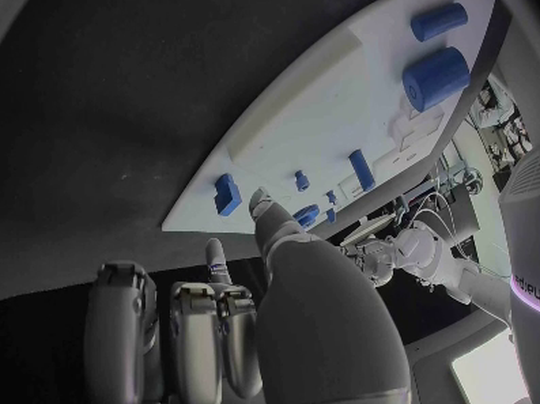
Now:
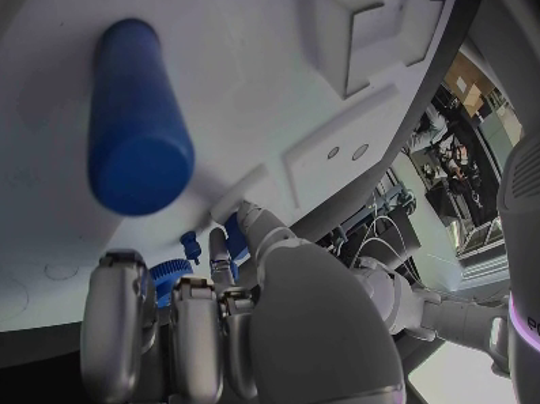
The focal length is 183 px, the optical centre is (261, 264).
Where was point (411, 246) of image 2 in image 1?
[469, 227]
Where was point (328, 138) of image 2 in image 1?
[393, 156]
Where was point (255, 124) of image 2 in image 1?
[367, 155]
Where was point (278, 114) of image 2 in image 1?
[375, 152]
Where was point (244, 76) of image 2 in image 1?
[369, 146]
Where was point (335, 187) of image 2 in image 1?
[397, 172]
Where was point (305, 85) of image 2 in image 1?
[386, 142]
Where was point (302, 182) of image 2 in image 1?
[379, 172]
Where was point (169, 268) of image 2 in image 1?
[313, 208]
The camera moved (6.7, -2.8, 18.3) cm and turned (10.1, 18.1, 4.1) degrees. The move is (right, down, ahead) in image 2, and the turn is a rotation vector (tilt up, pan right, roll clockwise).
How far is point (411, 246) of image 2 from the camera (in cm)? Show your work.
Same point in image 1: (469, 227)
Lens distortion: too large to triangulate
Depth by eye ~ 112.9 cm
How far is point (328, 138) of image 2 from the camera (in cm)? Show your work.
Same point in image 1: (393, 156)
Lens distortion: too large to triangulate
Depth by eye ~ 11.7 cm
